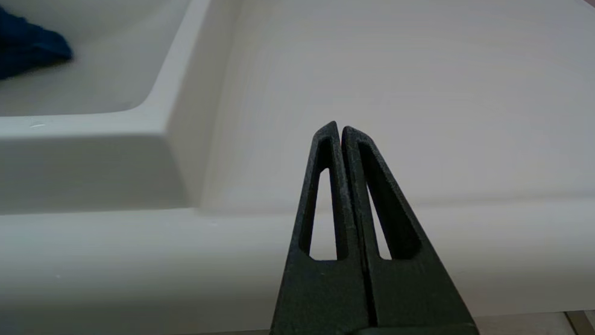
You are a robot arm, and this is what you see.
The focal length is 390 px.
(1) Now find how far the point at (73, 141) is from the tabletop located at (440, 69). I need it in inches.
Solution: 10.2 in.
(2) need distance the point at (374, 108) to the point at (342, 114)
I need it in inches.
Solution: 0.9 in.
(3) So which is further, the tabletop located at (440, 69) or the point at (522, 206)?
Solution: The tabletop located at (440, 69).
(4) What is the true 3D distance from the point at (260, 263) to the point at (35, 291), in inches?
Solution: 4.3 in.
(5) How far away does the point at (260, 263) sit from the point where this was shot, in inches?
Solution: 7.4 in.
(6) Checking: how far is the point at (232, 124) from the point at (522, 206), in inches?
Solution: 7.3 in.
